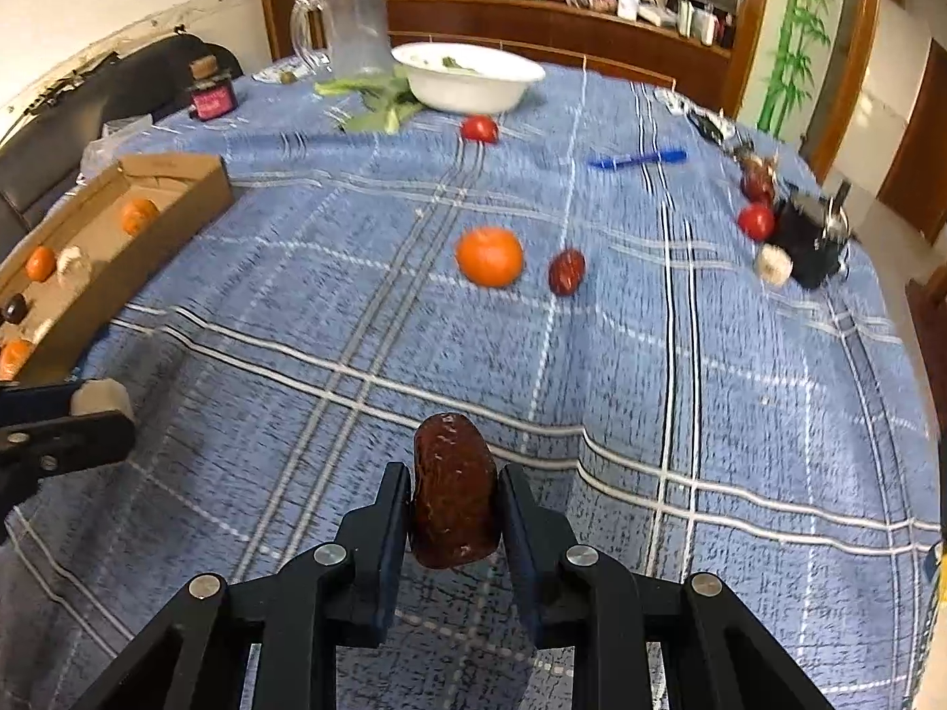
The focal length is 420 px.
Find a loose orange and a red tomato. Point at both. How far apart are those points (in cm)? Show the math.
Loose orange: pixel (488, 256), depth ~ 19.9 cm
Red tomato: pixel (478, 128), depth ~ 29.8 cm
Gap across the image ~ 13.7 cm
Depth gap = 29.8 - 19.9 = 9.9 cm
Total distance = sqrt(gap across the image**2 + depth gap**2) = sqrt(13.7**2 + 9.9**2) = 16.9 cm
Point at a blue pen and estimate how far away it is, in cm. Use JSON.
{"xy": [637, 157], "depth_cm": 30.4}
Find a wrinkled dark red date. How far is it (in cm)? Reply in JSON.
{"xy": [454, 490], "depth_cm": 10.4}
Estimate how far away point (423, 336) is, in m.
0.196
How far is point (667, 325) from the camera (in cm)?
19.7
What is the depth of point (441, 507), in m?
0.102
